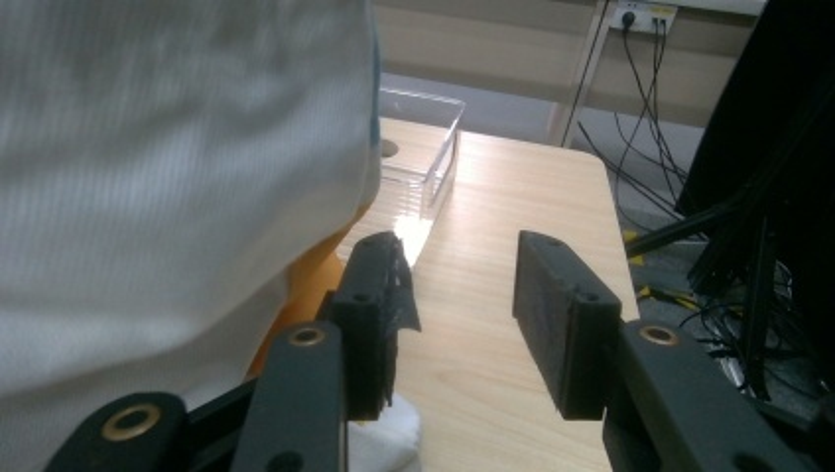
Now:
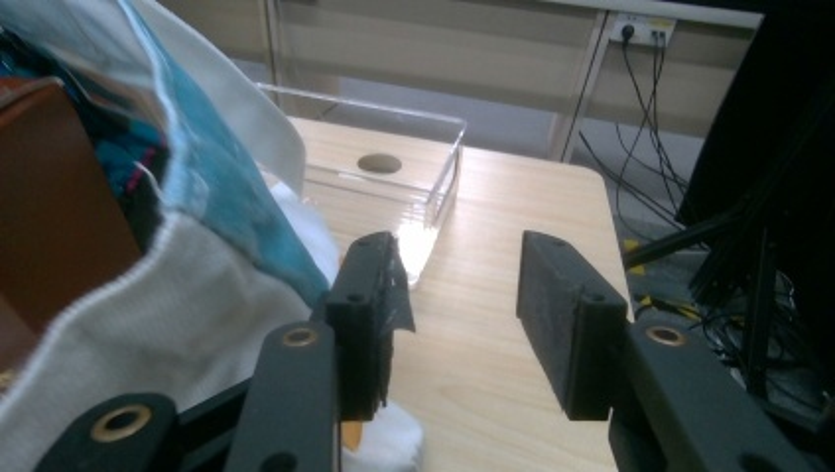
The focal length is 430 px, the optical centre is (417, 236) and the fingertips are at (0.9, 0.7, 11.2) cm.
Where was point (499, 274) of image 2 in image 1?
[496, 258]
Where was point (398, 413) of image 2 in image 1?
[398, 401]
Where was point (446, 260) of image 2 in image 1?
[443, 244]
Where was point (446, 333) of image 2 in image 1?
[443, 317]
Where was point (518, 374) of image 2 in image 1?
[517, 359]
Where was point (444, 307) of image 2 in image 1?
[441, 292]
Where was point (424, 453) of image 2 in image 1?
[423, 439]
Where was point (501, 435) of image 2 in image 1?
[500, 421]
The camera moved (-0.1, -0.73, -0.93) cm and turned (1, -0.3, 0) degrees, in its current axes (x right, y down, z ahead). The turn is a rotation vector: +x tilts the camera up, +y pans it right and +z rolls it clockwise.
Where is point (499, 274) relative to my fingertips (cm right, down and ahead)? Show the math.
In image 1: (496, 258)
Lens distortion: small
Without the rotation = (496, 258) rotated by (-1, 0.3, 0) degrees = (498, 266)
Parallax in y = 266 - 274 = -8 px, too small to triangulate
Depth ≈ 35.4 cm
Right of the camera = (x - centre x) · depth / focal length = (499 - 417) · 35.4 / 430 = 6.8 cm
Down from the camera = (y - centre y) · depth / focal length = (274 - 236) · 35.4 / 430 = 3.1 cm
Offset = (right, down, depth) - fingertips = (6.8, 3.1, 35.4) - (0.9, 0.7, 11.2) = (5.9, 2.4, 24.2) cm
Would closing now pinch that exact spot? no
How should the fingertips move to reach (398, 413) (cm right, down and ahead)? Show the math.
In image 1: (398, 401)
Lens distortion: small
Without the rotation = (398, 401) rotated by (-1, 0.3, 0) degrees = (400, 410)
Parallax in y = 410 - 413 = -3 px, too small to triangulate
Depth ≈ 24.2 cm
Right of the camera = (x - centre x) · depth / focal length = (398 - 417) · 24.2 / 430 = -1.1 cm
Down from the camera = (y - centre y) · depth / focal length = (413 - 236) · 24.2 / 430 = 10.0 cm
Offset = (right, down, depth) - fingertips = (-1.1, 10.0, 24.2) - (0.9, 0.7, 11.2) = (-2.0, 9.3, 13.0) cm
Would closing now pinch that exact spot? no
